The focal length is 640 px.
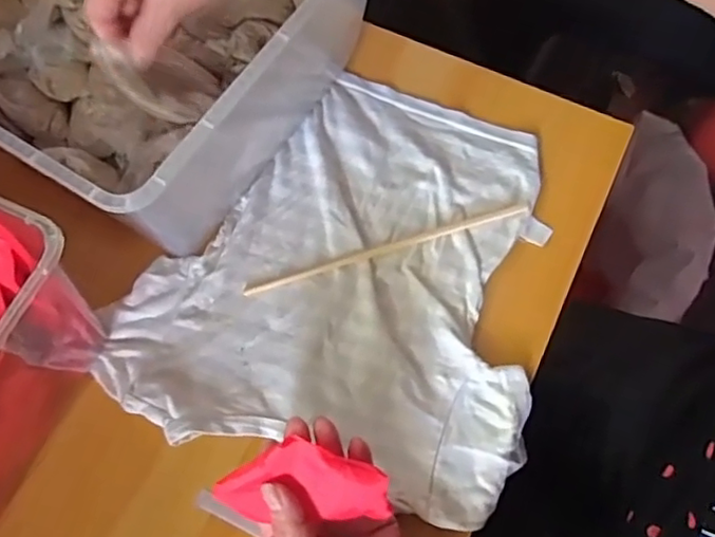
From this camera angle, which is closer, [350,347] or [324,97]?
[350,347]

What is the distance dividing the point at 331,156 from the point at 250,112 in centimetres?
7.3

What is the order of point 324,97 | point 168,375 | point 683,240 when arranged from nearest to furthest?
point 168,375, point 324,97, point 683,240

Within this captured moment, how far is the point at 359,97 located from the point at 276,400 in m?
0.27

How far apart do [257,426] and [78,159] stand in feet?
0.76

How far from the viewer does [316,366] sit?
45.3 centimetres

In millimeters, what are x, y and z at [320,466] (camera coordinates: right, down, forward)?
(-21, 113, 363)

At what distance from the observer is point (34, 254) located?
0.37 metres

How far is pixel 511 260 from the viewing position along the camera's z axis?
0.49m

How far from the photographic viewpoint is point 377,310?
467mm

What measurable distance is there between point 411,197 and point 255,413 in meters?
0.21

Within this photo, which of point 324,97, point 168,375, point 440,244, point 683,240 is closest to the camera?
point 168,375

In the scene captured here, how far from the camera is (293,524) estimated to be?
358 mm

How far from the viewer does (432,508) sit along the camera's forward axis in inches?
16.30

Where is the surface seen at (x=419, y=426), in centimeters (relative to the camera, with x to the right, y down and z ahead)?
(4.3, 10.9, 44.0)

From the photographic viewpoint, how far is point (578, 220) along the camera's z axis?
503mm

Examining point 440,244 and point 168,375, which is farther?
point 440,244

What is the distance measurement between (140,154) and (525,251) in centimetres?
29.8

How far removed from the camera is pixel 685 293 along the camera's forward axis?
76.6cm

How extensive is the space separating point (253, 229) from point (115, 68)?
15.2cm

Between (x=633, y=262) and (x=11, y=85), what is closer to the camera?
(x=11, y=85)

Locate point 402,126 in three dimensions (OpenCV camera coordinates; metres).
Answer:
(0.038, -0.120, 0.536)

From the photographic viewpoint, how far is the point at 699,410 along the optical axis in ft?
1.43
